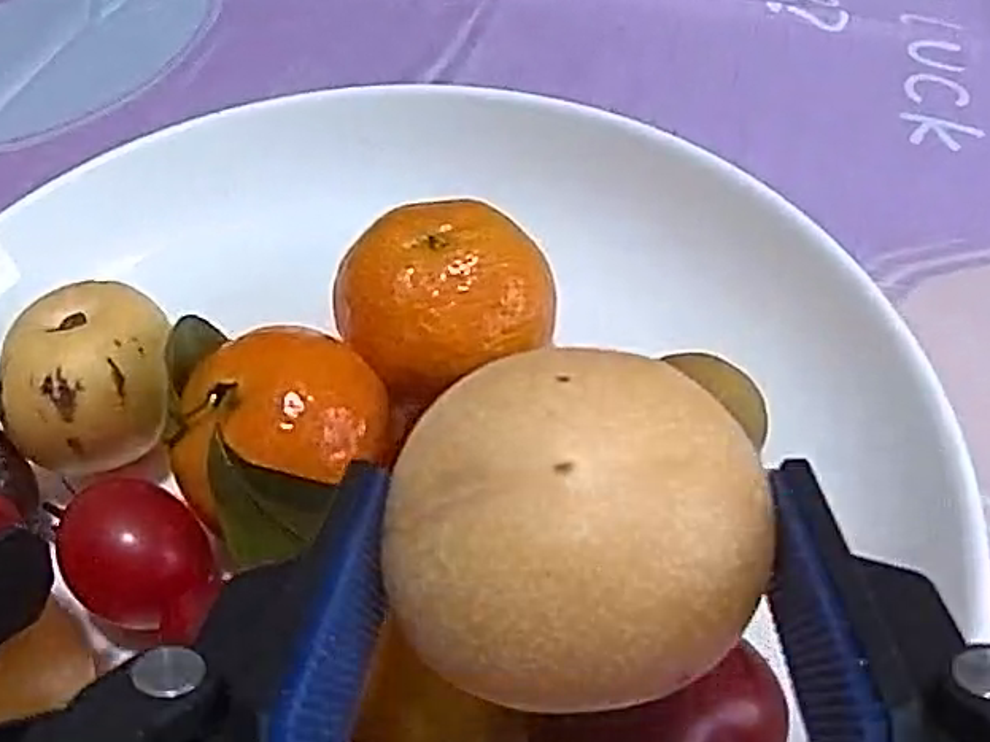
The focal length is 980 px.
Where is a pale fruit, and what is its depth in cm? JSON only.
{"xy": [576, 550], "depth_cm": 9.7}
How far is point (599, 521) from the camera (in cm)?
9.8
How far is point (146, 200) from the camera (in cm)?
24.6
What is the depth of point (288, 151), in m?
0.258
